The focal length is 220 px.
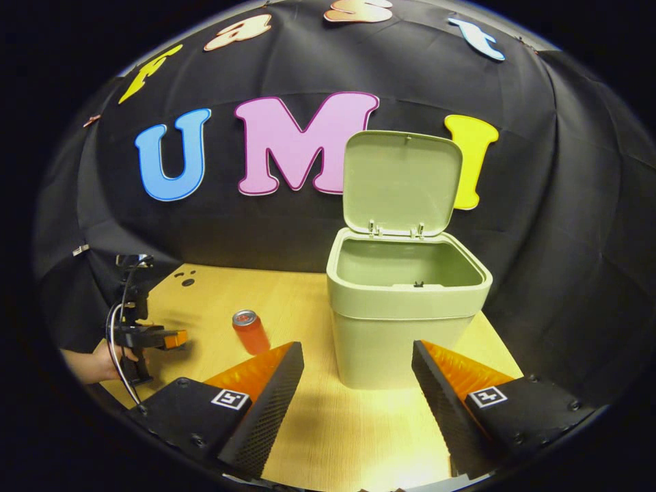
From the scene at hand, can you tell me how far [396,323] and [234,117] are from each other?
60.8cm

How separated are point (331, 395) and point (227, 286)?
539 millimetres

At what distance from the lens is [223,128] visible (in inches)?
17.52

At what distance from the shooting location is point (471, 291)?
19.1 cm

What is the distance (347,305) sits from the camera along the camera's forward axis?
22.2 centimetres

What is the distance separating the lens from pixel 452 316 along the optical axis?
20.8 centimetres

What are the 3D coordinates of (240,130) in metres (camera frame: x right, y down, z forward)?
(-0.231, -0.329, 0.452)

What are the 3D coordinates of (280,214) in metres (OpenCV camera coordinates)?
(-0.134, -0.099, 0.600)

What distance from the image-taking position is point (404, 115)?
40.5cm

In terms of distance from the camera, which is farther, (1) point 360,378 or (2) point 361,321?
(1) point 360,378

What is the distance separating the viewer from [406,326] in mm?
224

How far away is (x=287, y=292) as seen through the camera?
0.678m

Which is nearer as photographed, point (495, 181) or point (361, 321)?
point (361, 321)

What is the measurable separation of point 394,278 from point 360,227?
0.149m

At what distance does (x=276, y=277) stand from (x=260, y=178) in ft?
1.308

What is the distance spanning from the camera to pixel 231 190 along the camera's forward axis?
559mm

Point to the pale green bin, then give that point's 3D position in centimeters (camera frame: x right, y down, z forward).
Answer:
(407, 321), at (8.7, 9.6, 22.0)

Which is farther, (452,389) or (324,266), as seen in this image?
(324,266)

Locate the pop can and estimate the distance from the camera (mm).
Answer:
(251,333), 389 mm
